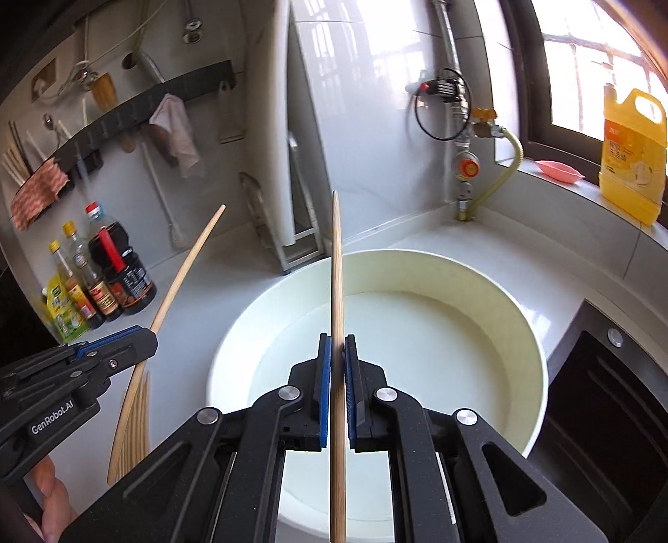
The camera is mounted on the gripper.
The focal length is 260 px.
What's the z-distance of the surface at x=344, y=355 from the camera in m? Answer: About 0.114m
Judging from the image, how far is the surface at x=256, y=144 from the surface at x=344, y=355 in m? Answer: About 0.389m
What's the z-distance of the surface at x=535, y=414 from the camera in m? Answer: About 0.121m
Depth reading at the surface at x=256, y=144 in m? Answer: About 0.365m
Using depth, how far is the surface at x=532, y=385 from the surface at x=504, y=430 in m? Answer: About 0.048m
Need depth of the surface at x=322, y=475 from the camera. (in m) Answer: About 0.166m
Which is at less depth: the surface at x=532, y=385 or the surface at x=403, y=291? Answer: The surface at x=532, y=385
